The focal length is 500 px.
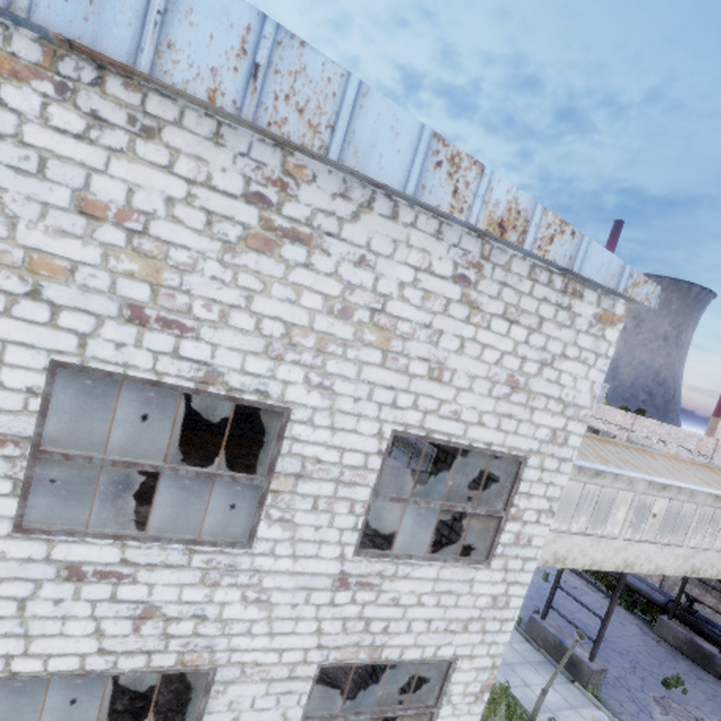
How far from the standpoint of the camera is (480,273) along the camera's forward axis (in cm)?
769

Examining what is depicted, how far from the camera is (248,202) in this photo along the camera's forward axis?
6136mm

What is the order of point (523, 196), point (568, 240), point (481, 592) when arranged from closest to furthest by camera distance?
1. point (523, 196)
2. point (568, 240)
3. point (481, 592)

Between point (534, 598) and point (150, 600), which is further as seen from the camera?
point (534, 598)

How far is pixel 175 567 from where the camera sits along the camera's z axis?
6542mm

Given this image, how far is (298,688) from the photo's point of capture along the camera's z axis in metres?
7.71

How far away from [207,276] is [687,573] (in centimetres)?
1816

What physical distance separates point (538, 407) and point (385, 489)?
24.5 feet

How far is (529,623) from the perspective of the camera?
18387 mm

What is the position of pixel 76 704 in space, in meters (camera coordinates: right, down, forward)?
(-5.70, 6.91, 9.65)

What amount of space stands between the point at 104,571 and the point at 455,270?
20.4ft

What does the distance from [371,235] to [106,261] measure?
325 centimetres

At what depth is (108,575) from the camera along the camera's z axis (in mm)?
6196

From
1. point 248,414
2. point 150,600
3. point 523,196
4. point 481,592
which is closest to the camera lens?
point 150,600

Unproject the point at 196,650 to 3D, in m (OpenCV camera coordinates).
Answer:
(-2.32, 4.12, 6.87)

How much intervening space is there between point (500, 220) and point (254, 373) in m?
4.05

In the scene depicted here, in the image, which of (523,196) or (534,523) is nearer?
(523,196)

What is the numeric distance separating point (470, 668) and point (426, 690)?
213cm

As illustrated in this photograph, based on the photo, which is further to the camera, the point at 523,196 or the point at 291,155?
the point at 523,196

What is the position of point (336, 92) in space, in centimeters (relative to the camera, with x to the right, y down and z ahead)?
(-27, -308, 604)

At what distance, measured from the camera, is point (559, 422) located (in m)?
8.95

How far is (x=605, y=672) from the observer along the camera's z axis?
637 inches

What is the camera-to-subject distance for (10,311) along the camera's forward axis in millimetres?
5327
